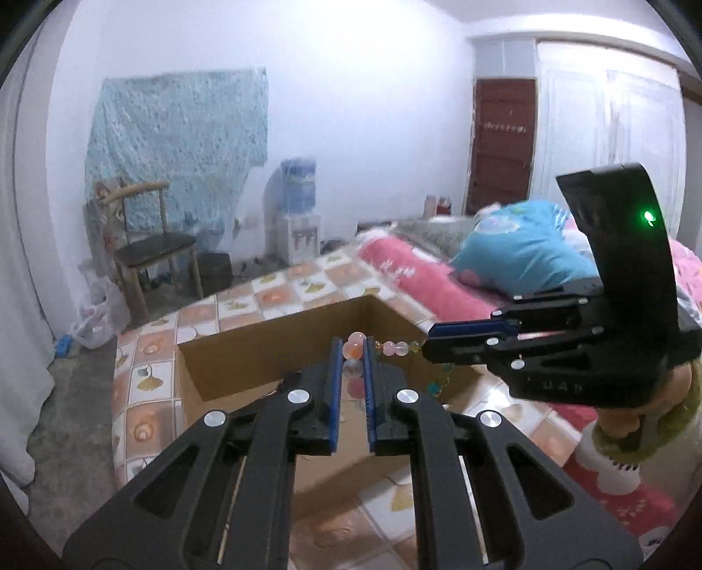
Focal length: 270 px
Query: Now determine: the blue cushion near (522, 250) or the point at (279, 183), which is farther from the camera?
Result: the point at (279, 183)
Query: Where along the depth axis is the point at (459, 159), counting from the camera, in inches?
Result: about 117.7 in
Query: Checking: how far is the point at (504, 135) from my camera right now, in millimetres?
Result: about 2543 mm
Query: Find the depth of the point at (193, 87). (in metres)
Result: about 1.243 m
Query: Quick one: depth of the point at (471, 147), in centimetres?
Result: about 301.8 cm
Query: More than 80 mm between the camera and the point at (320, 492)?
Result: yes
